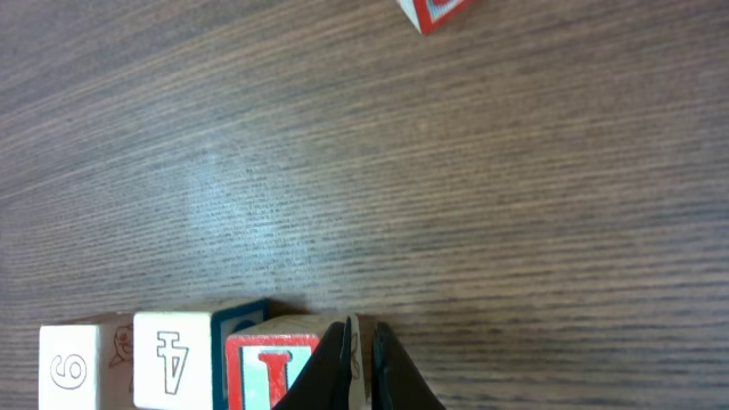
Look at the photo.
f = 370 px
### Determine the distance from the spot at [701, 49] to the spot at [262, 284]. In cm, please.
15.2

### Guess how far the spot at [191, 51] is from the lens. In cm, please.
15.9

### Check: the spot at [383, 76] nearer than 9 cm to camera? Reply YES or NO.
NO

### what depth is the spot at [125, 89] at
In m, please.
0.170

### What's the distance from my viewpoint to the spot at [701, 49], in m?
0.100

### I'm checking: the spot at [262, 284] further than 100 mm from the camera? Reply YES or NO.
YES

